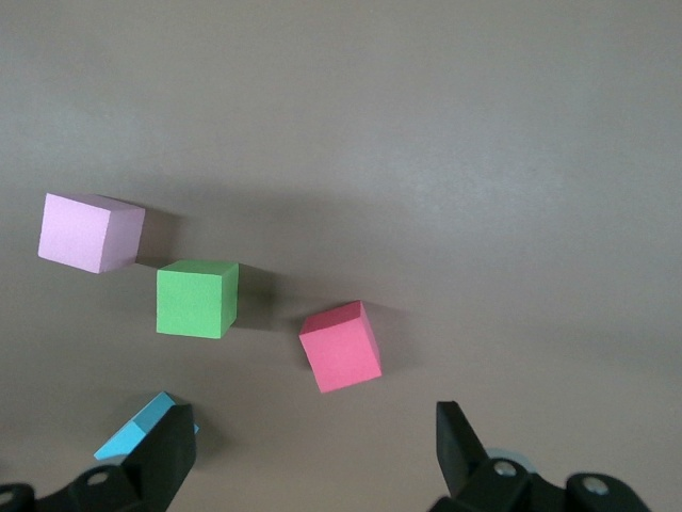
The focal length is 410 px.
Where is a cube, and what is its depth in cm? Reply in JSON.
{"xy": [131, 434], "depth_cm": 39.7}
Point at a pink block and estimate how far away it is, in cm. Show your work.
Location: (337, 336)
Edge pixels: (308, 358), (373, 337)
Apparent size = √((373 − 308)² + (358 − 337)²) = 68 px
Physical size ≈ 6.2 cm
Distance = focal length × physical size / apparent size = 410 × 6.2 / 68 = 37.4 cm
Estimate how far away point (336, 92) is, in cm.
39.2
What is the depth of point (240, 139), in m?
0.405
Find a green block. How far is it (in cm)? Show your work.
Location: (195, 288)
Edge pixels: (157, 297), (237, 301)
Apparent size = √((237 − 157)² + (301 − 297)²) = 80 px
Physical size ≈ 7.4 cm
Distance = focal length × physical size / apparent size = 410 × 7.4 / 80 = 37.9 cm
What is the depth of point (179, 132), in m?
0.409
